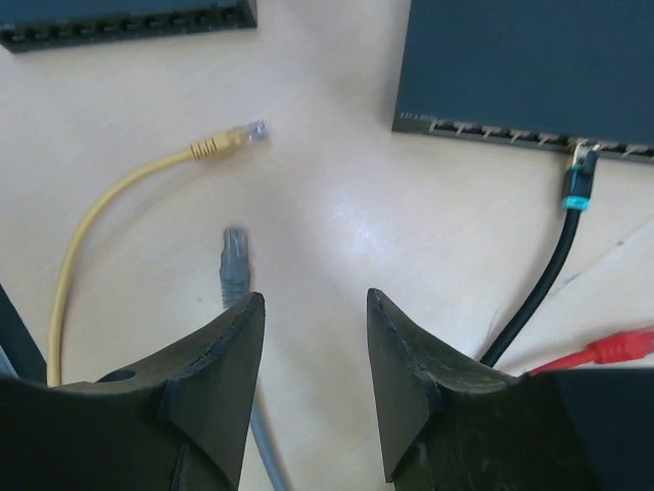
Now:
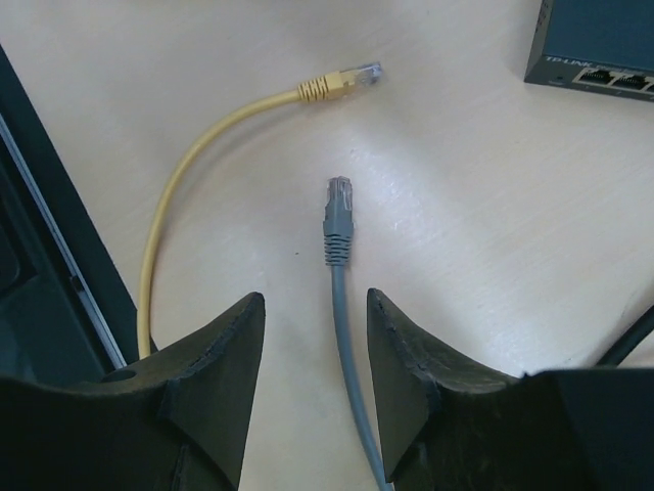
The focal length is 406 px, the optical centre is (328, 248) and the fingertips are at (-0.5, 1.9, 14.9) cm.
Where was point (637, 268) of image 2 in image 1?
[498, 287]
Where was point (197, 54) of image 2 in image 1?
[97, 119]
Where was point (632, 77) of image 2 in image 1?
[471, 127]
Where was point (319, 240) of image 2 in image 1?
[216, 286]
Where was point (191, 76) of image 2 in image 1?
[92, 140]
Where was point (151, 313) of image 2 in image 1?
[62, 367]
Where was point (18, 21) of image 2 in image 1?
out of view
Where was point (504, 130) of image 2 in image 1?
[378, 174]
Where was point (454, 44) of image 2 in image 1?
[329, 102]
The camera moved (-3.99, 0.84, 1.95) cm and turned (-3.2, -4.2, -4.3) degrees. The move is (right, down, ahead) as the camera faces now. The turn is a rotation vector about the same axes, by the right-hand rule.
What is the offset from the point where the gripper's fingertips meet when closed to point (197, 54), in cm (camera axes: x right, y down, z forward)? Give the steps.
Same point in image 1: (97, 119)
Lens distortion: small
Corrected for the turn = (97, 119) rotated by (3.2, 4.2, 4.3) degrees = (141, 83)
Disparity in x = 141 − 197 = -56 px
Pixels from centre = 141 − 328 = -187 px
Depth = (focal length × move right − pixels from centre × move ahead) ÷ disparity = (406 × (-3.99) − (-187) × 1.95) ÷ (-56) = (-1619.94 − (-364.65)) ÷ (-56) = -1255.29 ÷ (-56) = 22.4 cm
Right of the camera ≈ -7.4 cm
Down from the camera ≈ -10.9 cm
From the fingertips = (right, down, depth) − fingertips = (-7.4, -10.9, 22.4) − (-0.5, 1.9, 14.9) = (-6.9, -12.8, 7.5) cm
Would closing now pinch that exact spot? no
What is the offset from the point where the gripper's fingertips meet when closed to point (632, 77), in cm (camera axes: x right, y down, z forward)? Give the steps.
Same point in image 1: (471, 127)
Lens distortion: small
Corrected for the turn = (471, 127) rotated by (3.2, 4.2, 4.3) degrees = (518, 111)
Disparity in x = 518 − 632 = -114 px
Pixels from centre = 518 − 328 = 190 px
Depth = (focal length × move right − pixels from centre × move ahead) ÷ disparity = (406 × (-3.99) − 190 × 1.95) ÷ (-114) = (-1619.94 − 370.5) ÷ (-114) = -1990.44 ÷ (-114) = 17.5 cm
Right of the camera ≈ 13.3 cm
Down from the camera ≈ -7.5 cm
From the fingertips = (right, down, depth) − fingertips = (13.3, -7.5, 17.5) − (-0.5, 1.9, 14.9) = (13.8, -9.4, 2.6) cm
Would closing now pinch that exact spot? no
